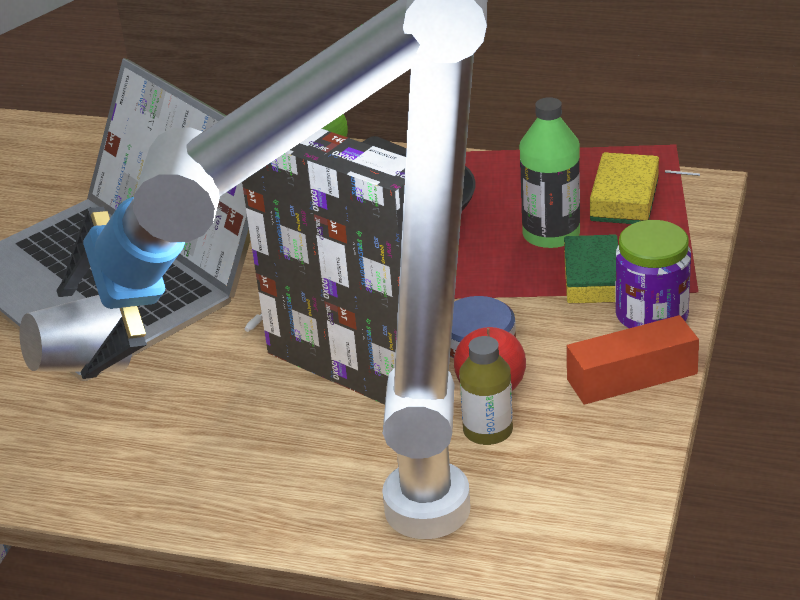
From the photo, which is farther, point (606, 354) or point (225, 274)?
point (225, 274)

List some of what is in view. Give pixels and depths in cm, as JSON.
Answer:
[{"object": "cup", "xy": [68, 335], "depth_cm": 150.5}, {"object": "bottle", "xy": [549, 178], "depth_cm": 193.7}]

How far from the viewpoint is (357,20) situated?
310.9cm

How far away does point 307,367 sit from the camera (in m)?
1.834

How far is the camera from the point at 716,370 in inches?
119.76

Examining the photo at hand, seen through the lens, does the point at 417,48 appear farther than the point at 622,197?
No

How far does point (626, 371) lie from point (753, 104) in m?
2.182

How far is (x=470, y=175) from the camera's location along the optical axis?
2.066 m

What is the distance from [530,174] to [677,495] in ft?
1.548

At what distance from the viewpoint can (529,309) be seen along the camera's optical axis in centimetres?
190.0

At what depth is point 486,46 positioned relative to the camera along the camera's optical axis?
13.474ft

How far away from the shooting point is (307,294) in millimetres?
1764

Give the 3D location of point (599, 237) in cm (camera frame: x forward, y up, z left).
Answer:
(195.3, 7.3, -23.4)

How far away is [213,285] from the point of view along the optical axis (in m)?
1.962

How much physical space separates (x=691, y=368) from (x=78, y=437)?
658mm

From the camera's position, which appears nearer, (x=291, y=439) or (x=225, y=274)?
(x=291, y=439)

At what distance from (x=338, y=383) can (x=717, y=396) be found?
1.334m

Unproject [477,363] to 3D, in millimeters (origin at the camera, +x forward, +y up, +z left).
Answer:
(1671, -64, -78)
